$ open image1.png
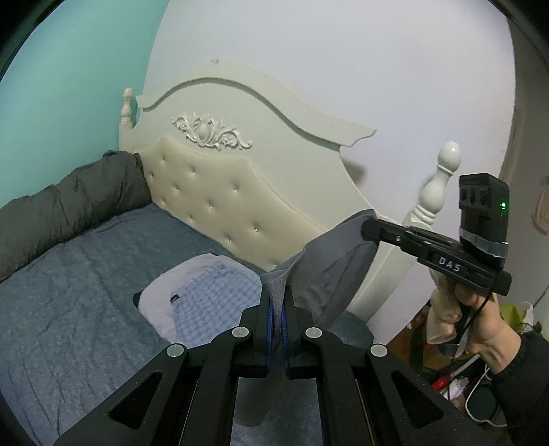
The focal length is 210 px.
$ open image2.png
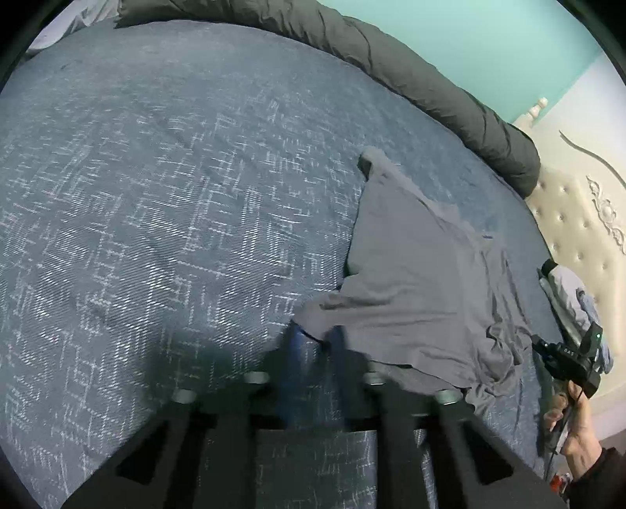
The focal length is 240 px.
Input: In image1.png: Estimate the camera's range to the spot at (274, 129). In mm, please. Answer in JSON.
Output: {"answer_mm": 506}
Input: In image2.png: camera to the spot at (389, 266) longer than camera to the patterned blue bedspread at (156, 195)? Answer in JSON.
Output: {"answer": true}
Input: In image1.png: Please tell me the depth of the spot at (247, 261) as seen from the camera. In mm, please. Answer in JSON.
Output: {"answer_mm": 723}
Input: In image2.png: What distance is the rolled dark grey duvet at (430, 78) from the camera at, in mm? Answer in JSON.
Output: {"answer_mm": 548}
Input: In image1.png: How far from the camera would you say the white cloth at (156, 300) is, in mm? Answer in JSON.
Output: {"answer_mm": 436}
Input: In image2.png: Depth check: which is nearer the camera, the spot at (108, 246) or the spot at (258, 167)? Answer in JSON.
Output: {"answer": "spot at (108, 246)"}
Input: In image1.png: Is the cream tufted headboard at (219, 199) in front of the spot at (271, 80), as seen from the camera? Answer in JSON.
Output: {"answer": false}
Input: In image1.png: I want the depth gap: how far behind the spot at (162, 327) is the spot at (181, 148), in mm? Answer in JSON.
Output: {"answer_mm": 288}
